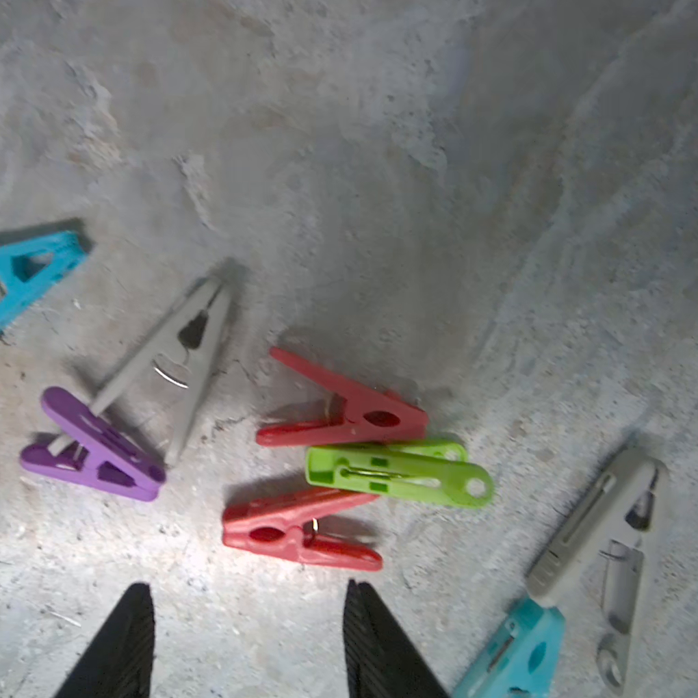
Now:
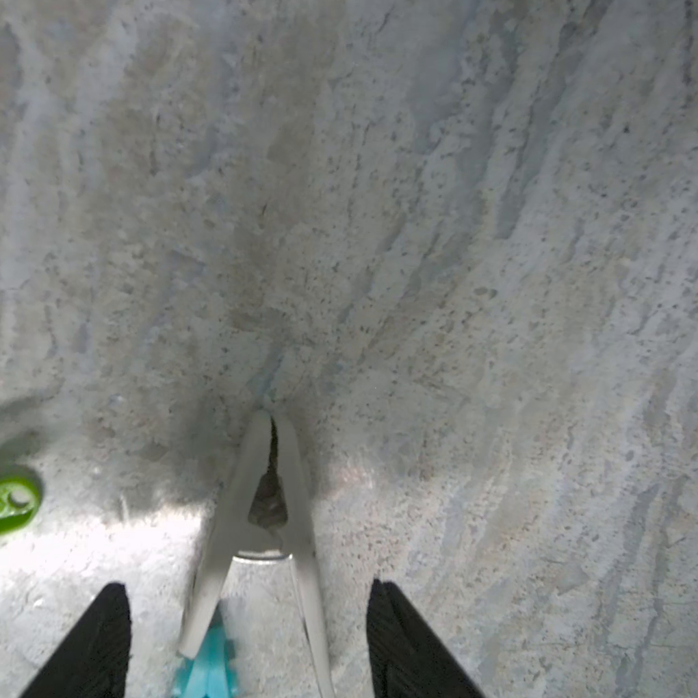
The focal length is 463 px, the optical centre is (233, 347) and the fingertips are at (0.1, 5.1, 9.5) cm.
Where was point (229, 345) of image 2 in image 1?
[618, 400]
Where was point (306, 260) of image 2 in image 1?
[686, 361]
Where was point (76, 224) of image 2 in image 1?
[554, 297]
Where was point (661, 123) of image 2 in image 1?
out of view
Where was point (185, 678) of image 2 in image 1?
[531, 622]
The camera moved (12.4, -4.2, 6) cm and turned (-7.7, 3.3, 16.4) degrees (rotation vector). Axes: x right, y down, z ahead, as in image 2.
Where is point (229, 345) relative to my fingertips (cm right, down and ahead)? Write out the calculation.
In image 1: (618, 400)
Lens distortion: small
Corrected for the turn = (618, 400) rotated by (7.7, -3.3, -16.4) degrees = (569, 234)
Disparity in x = 569 - 229 = 340 px
Pixels from centre = 569 - 233 = 336 px
Depth = (focal length * move right - pixels from centre * move ahead) / disparity = (463 * 12.4 - 336 * 6) / 340 = (5741.2 - 2016) / 340 = 3725.2 / 340 = 11.0 cm
Right of the camera = (x - centre x) * depth / focal length = (229 - 233) * 11.0 / 463 = -0.1 cm
Down from the camera = (y - centre y) * depth / focal length = (345 - 347) * 11.0 / 463 = 0.0 cm
From the fingertips = (right, down, depth) - fingertips = (-0.1, 0.0, 11.0) - (0.1, 5.1, 9.5) = (-0.2, -5.1, 1.5) cm
Would closing now pinch that exact spot? no
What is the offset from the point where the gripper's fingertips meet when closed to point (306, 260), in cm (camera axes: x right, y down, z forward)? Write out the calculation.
In image 1: (686, 361)
Lens distortion: small
Corrected for the turn = (686, 361) rotated by (7.7, -3.3, -16.4) degrees = (624, 179)
Disparity in x = 624 - 306 = 318 px
Pixels from centre = 624 - 233 = 391 px
Depth = (focal length * move right - pixels from centre * move ahead) / disparity = (463 * 12.4 - 391 * 6) / 318 = (5741.2 - 2346) / 318 = 3395.2 / 318 = 10.7 cm
Right of the camera = (x - centre x) * depth / focal length = (306 - 233) * 10.7 / 463 = 1.7 cm
Down from the camera = (y - centre y) * depth / focal length = (260 - 347) * 10.7 / 463 = -2.0 cm
From the fingertips = (right, down, depth) - fingertips = (1.7, -2.0, 10.7) - (0.1, 5.1, 9.5) = (1.6, -7.1, 1.2) cm
Would closing now pinch that exact spot? no
